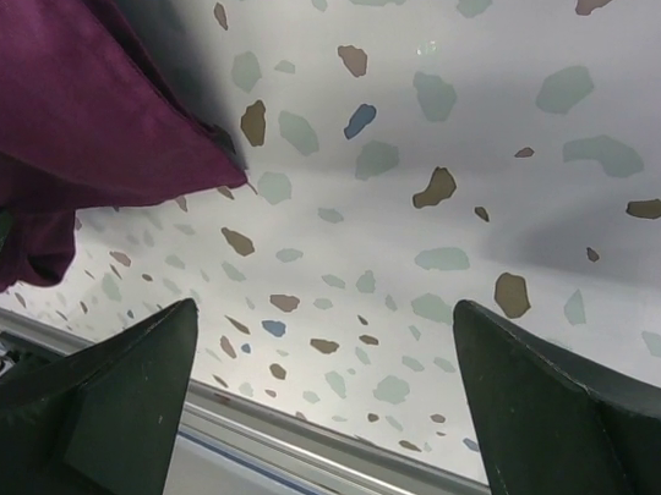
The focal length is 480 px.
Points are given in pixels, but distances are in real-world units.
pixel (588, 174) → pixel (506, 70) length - 3.7 cm
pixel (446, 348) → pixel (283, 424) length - 19.4 cm
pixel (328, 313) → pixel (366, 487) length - 16.6 cm
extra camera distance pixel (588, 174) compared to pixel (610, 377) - 4.4 cm
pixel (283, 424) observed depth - 35.4 cm
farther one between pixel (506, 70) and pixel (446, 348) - pixel (446, 348)
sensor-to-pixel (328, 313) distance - 23.1 cm
